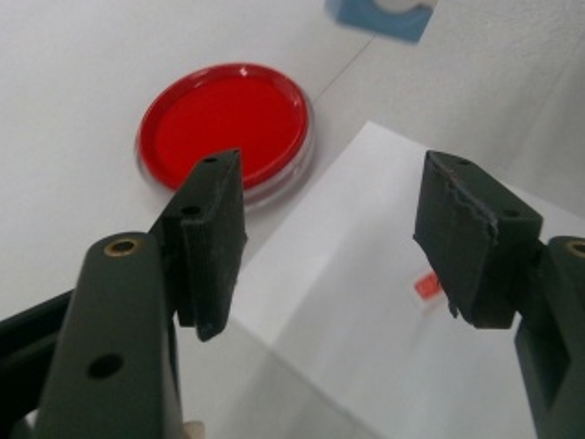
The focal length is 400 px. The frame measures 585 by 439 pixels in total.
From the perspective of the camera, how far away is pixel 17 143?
0.679 feet

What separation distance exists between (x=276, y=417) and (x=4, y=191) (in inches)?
6.51

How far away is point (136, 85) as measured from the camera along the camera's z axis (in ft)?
0.72

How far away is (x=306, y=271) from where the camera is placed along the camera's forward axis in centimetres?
15.0

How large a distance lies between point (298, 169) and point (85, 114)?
0.12 m

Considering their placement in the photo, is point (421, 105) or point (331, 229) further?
point (421, 105)

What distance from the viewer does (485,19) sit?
0.21 metres

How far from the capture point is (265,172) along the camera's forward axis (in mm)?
159

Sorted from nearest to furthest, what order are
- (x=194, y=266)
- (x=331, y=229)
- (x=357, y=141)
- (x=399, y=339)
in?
(x=194, y=266) < (x=399, y=339) < (x=331, y=229) < (x=357, y=141)

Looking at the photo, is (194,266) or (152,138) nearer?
(194,266)

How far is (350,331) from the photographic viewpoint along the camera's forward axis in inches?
5.36

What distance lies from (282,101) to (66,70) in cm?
14.2

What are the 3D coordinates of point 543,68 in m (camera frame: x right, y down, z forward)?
(0.123, -0.074, 0.188)

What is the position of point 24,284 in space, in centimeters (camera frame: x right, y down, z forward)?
(-10.8, 2.6, 16.3)

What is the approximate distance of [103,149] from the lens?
19.7cm

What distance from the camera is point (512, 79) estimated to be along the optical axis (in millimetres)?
187

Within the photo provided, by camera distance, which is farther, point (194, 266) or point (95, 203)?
point (95, 203)

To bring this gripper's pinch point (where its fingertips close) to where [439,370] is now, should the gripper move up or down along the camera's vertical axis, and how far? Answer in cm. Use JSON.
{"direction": "down", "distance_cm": 5.3}

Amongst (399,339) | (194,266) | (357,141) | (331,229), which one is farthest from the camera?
(357,141)

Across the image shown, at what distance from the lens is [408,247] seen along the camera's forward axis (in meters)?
0.15

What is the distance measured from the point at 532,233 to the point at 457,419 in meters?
0.08

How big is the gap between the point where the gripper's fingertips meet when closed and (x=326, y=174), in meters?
0.07

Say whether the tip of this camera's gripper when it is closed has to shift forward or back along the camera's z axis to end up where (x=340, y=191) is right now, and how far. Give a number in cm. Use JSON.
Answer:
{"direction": "forward", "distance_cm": 5.9}

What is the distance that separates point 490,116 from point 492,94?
1.5 cm

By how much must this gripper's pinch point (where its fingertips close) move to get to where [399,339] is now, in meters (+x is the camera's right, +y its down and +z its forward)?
(0.028, 0.045, 0.025)

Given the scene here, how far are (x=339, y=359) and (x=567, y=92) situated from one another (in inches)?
6.34

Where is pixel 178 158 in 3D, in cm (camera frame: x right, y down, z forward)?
(-4.8, -2.6, 17.1)
